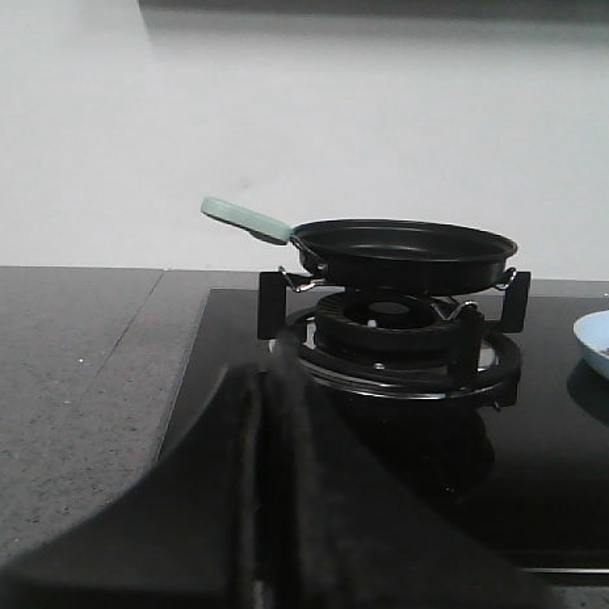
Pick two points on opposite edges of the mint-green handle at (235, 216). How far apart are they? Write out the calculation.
Real size ≈ 6.0 cm
Endpoints: (202, 203), (290, 238)
Apparent size = √((290 − 202)² + (238 − 203)²) = 95 px
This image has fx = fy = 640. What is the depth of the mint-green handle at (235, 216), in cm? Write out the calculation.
Distance = focal length × real size ÷ apparent size = 640 × 6.0 ÷ 95 = 40.4 cm
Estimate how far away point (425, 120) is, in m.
0.71
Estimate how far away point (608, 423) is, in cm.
38.5
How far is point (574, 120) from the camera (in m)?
0.72
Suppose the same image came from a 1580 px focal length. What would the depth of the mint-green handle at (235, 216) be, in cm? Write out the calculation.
Distance = focal length × real size ÷ apparent size = 1580 × 6.0 ÷ 95 = 99.8 cm
